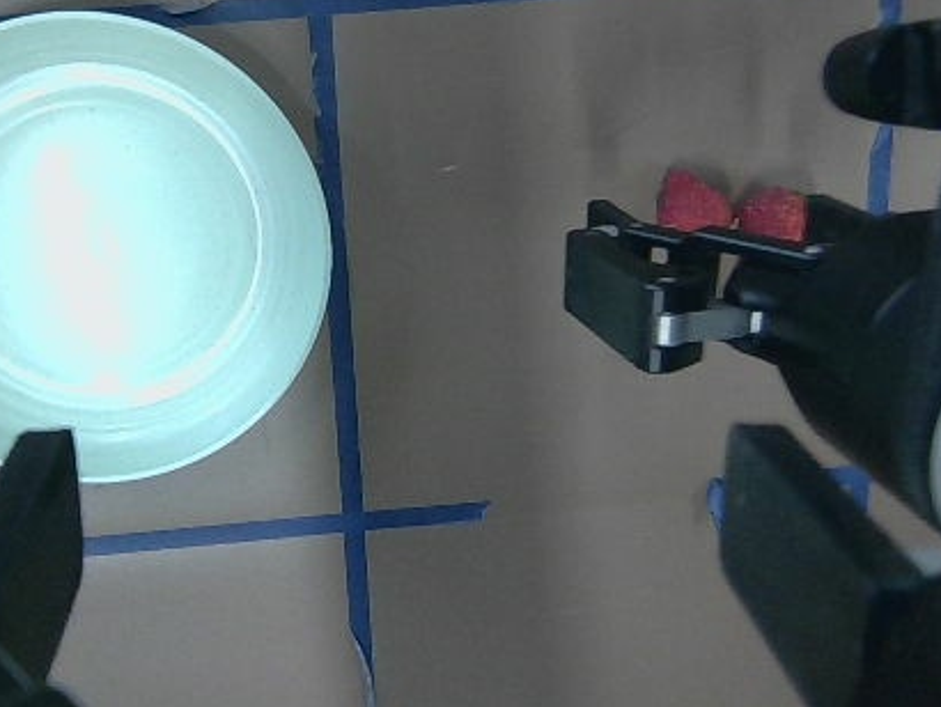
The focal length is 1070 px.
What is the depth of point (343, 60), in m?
0.443
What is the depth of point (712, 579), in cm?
51.3
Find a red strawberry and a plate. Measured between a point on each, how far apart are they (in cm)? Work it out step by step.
Red strawberry: pixel (694, 205), depth: about 44.3 cm
Plate: pixel (86, 216), depth: about 44.7 cm
Gap across the image: about 25.2 cm
Depth gap = 44.7 - 44.3 = 0.4 cm
Straight-line distance = sqrt(gap across the image^2 + depth gap^2) = sqrt(25.2^2 + 0.4^2) = 25.2 cm
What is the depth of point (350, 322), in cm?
47.1
